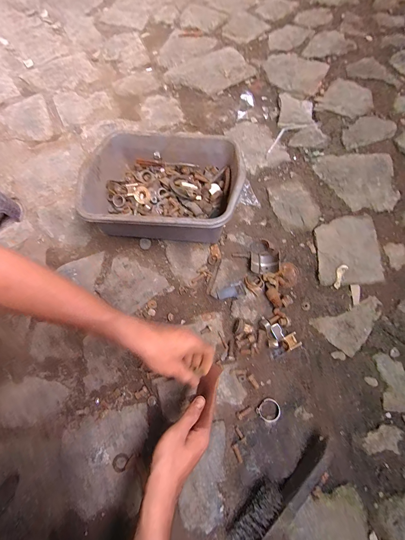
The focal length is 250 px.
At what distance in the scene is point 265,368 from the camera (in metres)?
0.50

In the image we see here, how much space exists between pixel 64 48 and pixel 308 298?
121.9cm

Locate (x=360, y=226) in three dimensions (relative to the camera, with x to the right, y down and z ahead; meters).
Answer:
(0.376, -0.105, 0.589)

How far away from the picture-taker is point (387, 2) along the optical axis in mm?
959

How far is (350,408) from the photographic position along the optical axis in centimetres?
46.5

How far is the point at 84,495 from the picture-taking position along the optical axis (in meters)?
0.43

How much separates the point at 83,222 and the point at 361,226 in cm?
67.6

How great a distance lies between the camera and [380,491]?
41.7cm

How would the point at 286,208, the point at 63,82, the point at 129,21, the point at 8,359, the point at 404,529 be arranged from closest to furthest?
the point at 404,529 < the point at 8,359 < the point at 286,208 < the point at 63,82 < the point at 129,21

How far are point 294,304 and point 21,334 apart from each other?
595 mm

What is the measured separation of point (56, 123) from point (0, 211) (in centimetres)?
35.9

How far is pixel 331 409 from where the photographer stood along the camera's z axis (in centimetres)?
46.6

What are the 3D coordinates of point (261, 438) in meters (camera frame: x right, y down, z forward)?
(0.108, 0.308, 0.451)

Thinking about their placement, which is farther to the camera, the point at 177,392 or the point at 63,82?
the point at 63,82

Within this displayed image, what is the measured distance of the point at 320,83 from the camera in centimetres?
78.8

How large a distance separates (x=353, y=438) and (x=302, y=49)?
45.69 inches

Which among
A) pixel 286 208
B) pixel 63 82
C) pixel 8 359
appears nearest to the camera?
pixel 8 359

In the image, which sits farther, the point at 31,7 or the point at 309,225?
the point at 31,7

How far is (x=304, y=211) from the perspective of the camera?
0.61 meters

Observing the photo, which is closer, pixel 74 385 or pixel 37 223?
pixel 74 385

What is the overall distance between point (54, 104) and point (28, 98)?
0.11 metres

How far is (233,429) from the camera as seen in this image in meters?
0.46

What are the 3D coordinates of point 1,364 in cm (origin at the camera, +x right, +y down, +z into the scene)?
(-41.4, 19.6, 50.9)
